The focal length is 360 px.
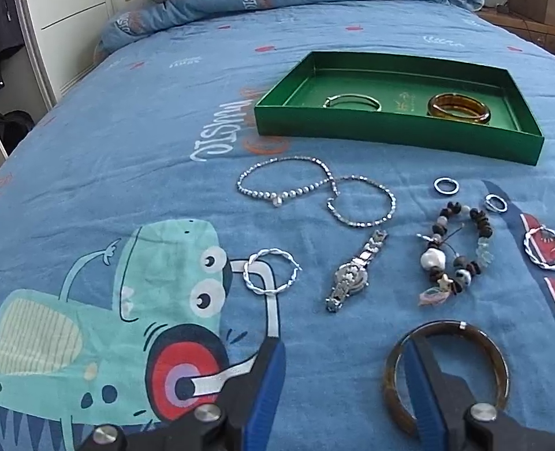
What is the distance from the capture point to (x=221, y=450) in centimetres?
6.9

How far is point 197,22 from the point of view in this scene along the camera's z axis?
1194mm

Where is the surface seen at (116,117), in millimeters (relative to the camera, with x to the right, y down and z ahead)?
(-284, -186, 551)

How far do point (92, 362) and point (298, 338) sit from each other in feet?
0.520

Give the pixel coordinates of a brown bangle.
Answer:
(489, 354)

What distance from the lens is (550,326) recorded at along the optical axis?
0.172m

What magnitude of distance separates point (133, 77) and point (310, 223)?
687 mm

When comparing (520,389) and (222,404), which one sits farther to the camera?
(520,389)

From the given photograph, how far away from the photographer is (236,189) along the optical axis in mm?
324

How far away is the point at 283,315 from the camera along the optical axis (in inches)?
9.00

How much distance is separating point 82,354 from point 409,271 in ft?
0.836

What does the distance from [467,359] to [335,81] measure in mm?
417

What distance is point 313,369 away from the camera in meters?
0.198

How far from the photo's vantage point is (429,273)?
221 millimetres

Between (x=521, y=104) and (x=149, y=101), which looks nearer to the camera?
(x=521, y=104)

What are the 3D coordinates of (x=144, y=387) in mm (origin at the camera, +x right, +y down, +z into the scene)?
(-93, 104, 208)

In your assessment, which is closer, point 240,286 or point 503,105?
point 240,286

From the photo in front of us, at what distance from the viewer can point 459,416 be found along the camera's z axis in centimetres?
6.6
